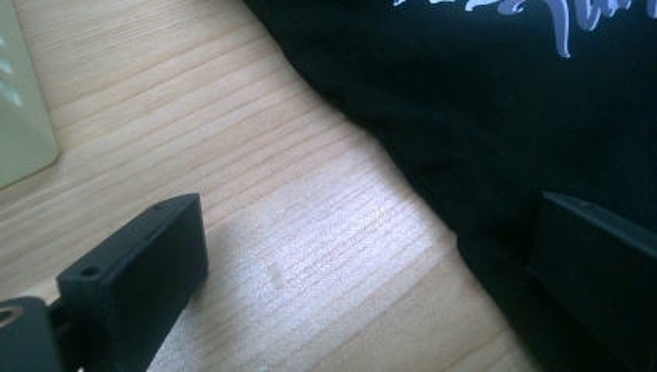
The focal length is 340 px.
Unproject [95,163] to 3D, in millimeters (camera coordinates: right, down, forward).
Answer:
(-81, -8, 115)

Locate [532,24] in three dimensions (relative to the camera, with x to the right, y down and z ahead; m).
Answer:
(0.077, -0.062, 0.126)

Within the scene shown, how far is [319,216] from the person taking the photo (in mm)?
106

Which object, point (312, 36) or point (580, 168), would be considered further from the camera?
point (312, 36)

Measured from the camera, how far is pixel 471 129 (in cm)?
10.2

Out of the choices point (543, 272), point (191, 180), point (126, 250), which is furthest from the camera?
point (191, 180)

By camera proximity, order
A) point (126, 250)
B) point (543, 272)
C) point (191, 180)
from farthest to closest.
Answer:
point (191, 180) > point (543, 272) > point (126, 250)

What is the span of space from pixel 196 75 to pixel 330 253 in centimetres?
8.9

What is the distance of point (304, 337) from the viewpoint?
0.091m

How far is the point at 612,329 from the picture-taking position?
6.5cm

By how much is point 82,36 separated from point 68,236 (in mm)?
92

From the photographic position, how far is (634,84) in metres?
0.108

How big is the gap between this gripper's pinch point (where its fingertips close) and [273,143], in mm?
37

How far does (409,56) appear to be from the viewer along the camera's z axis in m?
0.114

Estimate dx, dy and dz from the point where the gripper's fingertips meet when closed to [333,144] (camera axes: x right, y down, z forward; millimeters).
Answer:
(-8, -22, 4)

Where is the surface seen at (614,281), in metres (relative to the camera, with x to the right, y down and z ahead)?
(0.055, 0.018, 0.065)

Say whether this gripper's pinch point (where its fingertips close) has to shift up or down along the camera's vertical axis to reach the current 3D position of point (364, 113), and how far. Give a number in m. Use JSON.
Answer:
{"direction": "up", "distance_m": 0.030}

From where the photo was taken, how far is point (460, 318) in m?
0.093

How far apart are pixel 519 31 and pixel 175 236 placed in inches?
5.42

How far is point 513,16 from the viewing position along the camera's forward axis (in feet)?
0.427

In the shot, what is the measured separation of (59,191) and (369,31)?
0.390ft

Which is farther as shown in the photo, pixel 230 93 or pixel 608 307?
pixel 230 93

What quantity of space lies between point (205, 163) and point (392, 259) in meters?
0.070

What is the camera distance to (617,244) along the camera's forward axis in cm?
6.4

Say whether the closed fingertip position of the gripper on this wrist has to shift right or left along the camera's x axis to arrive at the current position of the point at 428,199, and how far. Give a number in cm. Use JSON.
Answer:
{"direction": "right", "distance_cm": 2.0}

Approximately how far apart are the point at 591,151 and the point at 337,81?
0.262 ft
